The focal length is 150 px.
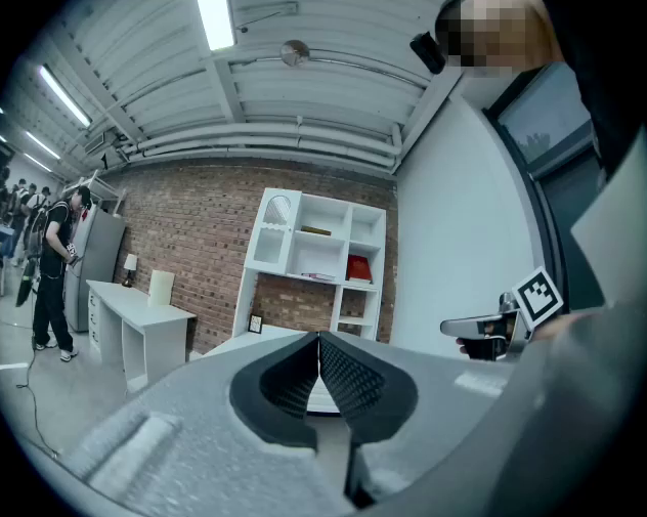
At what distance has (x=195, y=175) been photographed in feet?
4.698

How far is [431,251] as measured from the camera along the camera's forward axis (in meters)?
1.040

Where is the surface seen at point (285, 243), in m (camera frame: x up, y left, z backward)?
(0.109, 0.271, -1.070)

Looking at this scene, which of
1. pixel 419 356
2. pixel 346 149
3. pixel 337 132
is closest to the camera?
pixel 419 356

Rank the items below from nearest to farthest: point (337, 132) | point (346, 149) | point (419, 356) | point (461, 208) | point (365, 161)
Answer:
point (419, 356), point (461, 208), point (337, 132), point (346, 149), point (365, 161)

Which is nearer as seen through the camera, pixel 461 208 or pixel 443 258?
pixel 461 208

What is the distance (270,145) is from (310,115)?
55.9 cm

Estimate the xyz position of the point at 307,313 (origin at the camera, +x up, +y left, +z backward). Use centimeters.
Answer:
(-48.7, 13.9, -131.5)

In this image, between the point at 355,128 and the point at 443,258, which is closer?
the point at 443,258

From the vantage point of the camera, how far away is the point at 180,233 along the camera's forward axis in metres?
1.297

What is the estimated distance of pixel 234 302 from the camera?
126.0 centimetres

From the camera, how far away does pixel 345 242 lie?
1.150 meters

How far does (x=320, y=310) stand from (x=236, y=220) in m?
1.184

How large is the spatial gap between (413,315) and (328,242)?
0.923m

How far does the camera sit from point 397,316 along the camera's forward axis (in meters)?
1.332

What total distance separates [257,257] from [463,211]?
4.600 feet

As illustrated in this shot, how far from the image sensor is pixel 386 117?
119.1 centimetres

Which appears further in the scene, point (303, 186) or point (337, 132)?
point (303, 186)

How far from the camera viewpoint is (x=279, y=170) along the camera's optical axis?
1.548m

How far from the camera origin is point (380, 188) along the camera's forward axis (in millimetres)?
1642

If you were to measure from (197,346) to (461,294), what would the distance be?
215.7 centimetres

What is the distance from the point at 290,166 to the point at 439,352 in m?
2.145

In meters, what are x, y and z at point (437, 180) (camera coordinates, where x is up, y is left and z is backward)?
(0.616, -0.909, -0.993)
